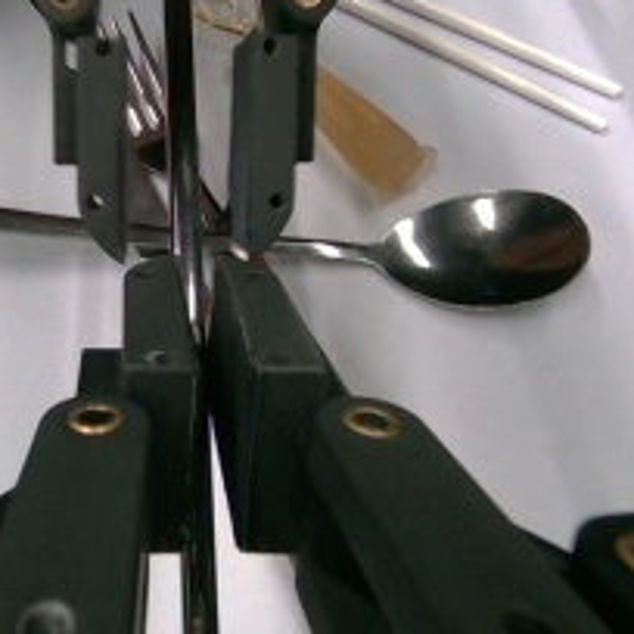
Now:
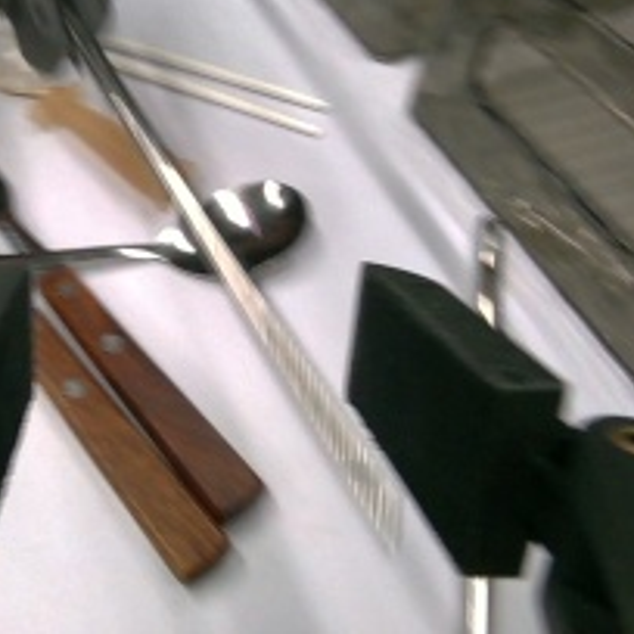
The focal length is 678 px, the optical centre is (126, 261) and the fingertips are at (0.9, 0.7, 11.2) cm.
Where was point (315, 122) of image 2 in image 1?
[600, 111]
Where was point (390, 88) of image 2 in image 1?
out of view
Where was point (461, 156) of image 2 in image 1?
out of view
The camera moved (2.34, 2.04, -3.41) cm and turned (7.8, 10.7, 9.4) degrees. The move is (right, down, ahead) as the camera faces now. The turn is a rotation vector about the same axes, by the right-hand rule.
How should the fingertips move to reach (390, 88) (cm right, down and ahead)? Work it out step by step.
Match in image 1: out of view, so can't triangulate
Depth ≈ 28.4 cm
Right of the camera = (x − centre x) × depth / focal length = (390 − 126) × 28.4 / 678 = 11.1 cm
Down from the camera = (y − centre y) × depth / focal length = (88 − 261) × 28.4 / 678 = -7.2 cm
Offset = (right, down, depth) − fingertips = (11.1, -7.2, 28.4) − (0.9, 0.7, 11.2) = (10.2, -7.9, 17.2) cm
Between the fingers? no
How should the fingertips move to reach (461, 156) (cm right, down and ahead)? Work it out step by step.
Match in image 1: out of view, so can't triangulate
Depth ≈ 24.4 cm
Right of the camera = (x − centre x) × depth / focal length = (461 − 126) × 24.4 / 678 = 12.1 cm
Down from the camera = (y − centre y) × depth / focal length = (156 − 261) × 24.4 / 678 = -3.8 cm
Offset = (right, down, depth) − fingertips = (12.1, -3.8, 24.4) − (0.9, 0.7, 11.2) = (11.2, -4.5, 13.2) cm
Between the fingers? no
